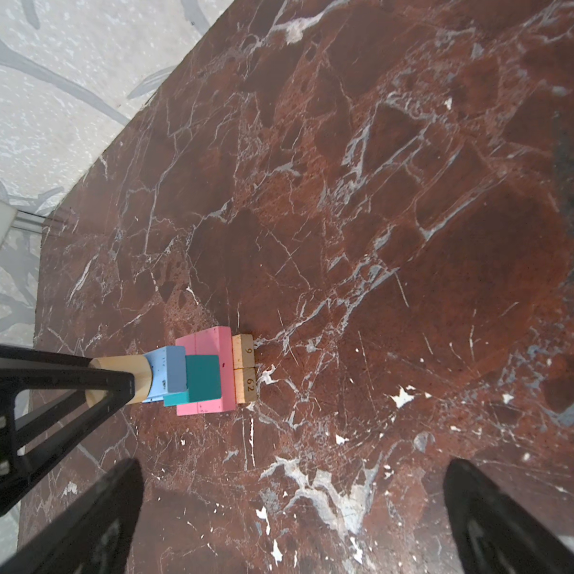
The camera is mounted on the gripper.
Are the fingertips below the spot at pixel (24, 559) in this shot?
No.
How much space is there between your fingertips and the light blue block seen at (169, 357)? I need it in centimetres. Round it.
14 centimeters in a straight line.
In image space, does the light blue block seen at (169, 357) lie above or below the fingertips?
The light blue block seen at (169, 357) appears above the fingertips in the 2D image.
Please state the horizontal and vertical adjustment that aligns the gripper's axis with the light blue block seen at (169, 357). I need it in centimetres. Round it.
It's 8 centimeters to the left and 5 centimeters down.
